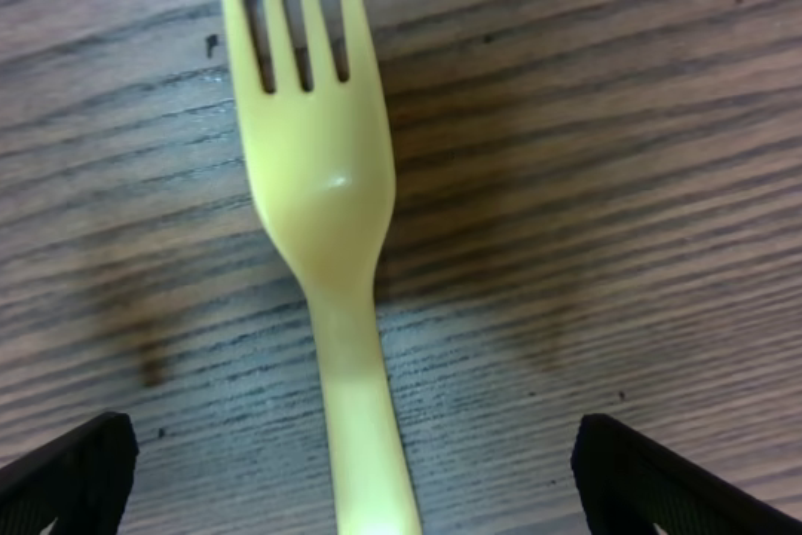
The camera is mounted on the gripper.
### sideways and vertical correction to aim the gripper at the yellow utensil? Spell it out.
Left by one centimetre, up by six centimetres.

